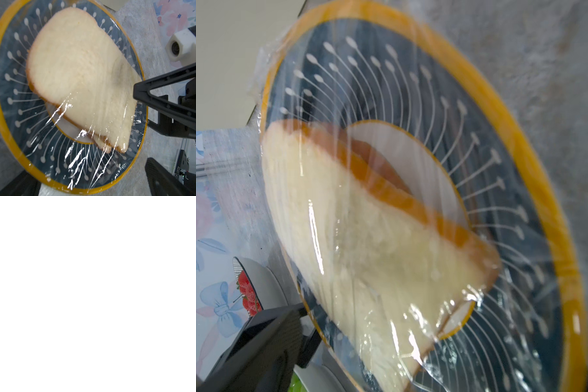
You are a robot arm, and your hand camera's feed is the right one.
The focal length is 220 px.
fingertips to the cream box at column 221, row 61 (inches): 8
